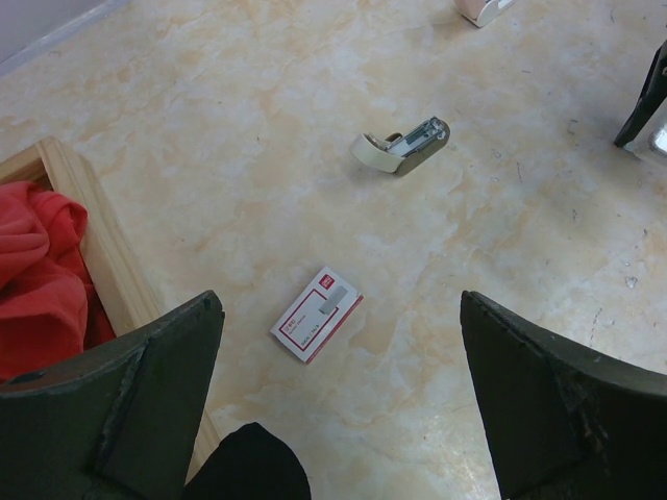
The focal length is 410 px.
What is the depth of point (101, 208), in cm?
35.2
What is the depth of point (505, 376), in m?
0.107
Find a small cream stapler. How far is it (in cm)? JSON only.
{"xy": [477, 16], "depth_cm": 37.6}
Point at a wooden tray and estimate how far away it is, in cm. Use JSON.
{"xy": [49, 164], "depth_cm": 33.7}
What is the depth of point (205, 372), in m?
0.131
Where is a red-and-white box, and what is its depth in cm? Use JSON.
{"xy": [329, 299], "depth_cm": 31.9}
